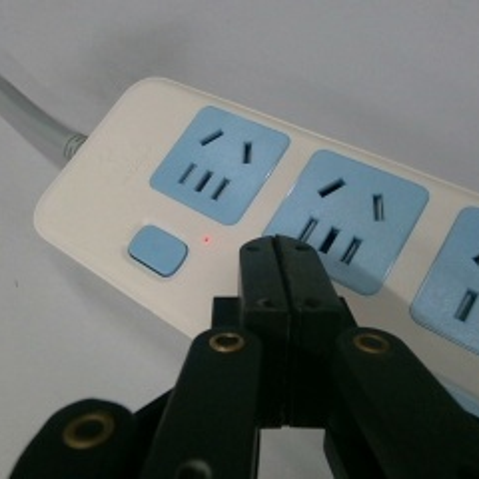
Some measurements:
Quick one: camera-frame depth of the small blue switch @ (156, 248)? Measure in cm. 12.4 cm.
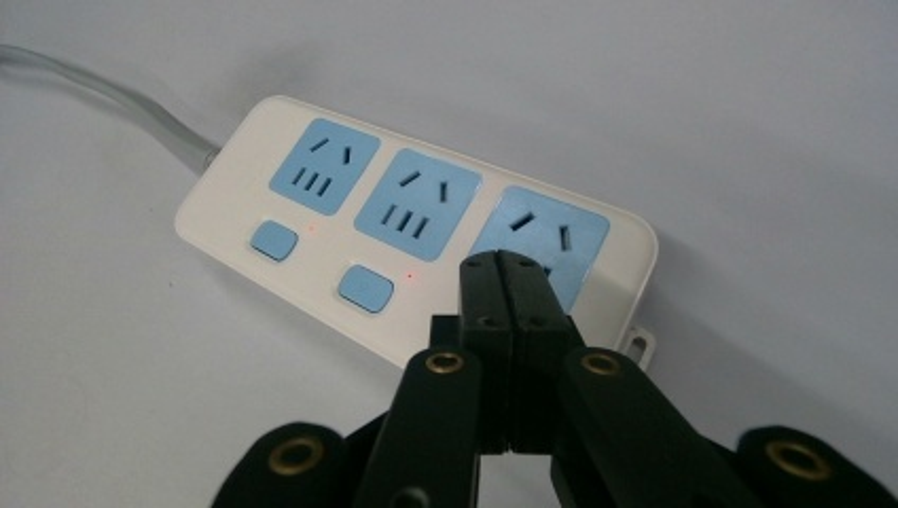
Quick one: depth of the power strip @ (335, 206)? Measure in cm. 15.8 cm.
